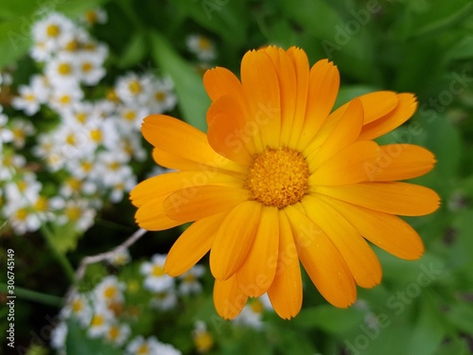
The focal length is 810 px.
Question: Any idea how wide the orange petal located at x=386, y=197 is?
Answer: 6 mm

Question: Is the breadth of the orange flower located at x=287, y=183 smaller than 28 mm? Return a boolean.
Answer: False

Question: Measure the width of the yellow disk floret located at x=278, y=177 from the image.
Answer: 14 mm

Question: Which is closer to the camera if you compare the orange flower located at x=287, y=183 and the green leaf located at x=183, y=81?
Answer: The orange flower

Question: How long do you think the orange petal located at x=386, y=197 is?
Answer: 25 mm

